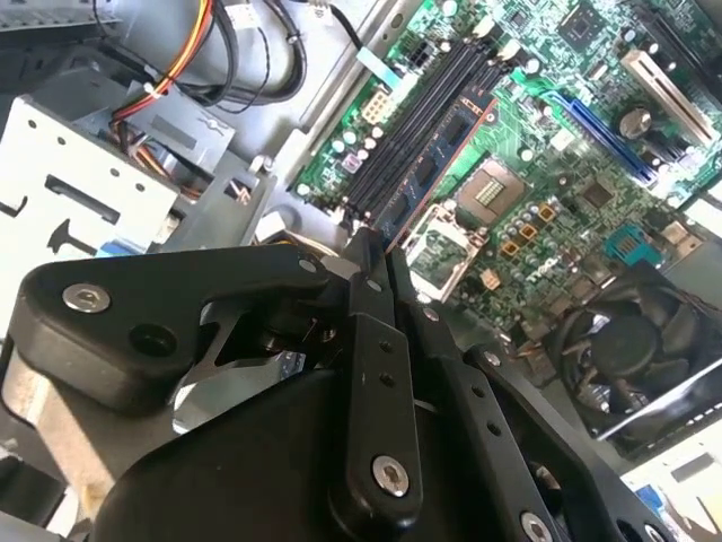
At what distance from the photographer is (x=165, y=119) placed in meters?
0.258

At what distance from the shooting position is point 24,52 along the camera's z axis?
0.646ft

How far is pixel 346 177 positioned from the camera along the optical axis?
323 millimetres

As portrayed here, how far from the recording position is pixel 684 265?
0.311 meters

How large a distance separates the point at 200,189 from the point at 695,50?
333 millimetres

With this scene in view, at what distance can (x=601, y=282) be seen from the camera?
33.5 cm

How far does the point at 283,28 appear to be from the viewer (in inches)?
11.19

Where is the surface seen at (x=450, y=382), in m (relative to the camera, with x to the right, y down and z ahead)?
(0.018, 0.023, 0.090)

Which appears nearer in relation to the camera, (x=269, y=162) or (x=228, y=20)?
(x=228, y=20)

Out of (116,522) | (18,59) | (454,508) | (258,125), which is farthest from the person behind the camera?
(258,125)

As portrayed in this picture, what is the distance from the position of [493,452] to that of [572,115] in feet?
0.942

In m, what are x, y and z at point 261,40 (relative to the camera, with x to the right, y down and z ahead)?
(-0.064, -0.150, 0.288)

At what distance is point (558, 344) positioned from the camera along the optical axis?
0.325 metres

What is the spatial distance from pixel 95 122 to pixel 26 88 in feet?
0.201

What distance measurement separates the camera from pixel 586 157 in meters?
0.317

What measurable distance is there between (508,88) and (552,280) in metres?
0.164

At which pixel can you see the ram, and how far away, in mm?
(438, 166), 141 mm

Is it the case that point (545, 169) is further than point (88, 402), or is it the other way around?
point (545, 169)
